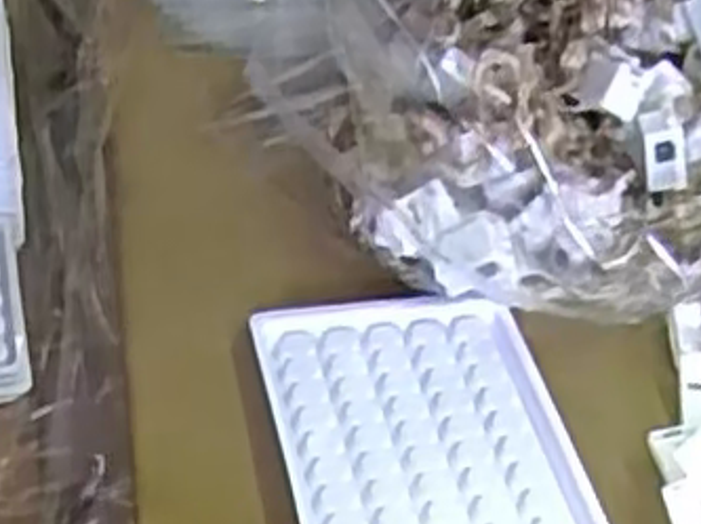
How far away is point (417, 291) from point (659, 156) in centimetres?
9.7

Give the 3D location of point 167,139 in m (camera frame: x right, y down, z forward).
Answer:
(-0.076, -0.050, 0.551)

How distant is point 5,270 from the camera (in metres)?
0.530

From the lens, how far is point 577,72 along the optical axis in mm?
481

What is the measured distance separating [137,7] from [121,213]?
0.133 m

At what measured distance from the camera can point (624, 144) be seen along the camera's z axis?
49.4 centimetres

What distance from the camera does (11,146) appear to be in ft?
1.756

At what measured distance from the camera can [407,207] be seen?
0.463 m

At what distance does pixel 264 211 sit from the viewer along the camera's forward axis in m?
0.523

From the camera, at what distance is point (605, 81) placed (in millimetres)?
487

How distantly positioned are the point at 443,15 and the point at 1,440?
0.753 feet

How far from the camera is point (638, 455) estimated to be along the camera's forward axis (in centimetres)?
45.5

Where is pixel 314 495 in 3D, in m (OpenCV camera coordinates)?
(-0.011, 0.074, 0.415)

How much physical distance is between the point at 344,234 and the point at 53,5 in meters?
0.230

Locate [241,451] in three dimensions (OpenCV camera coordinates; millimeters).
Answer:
(-36, 63, 436)

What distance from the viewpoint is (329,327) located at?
475 mm
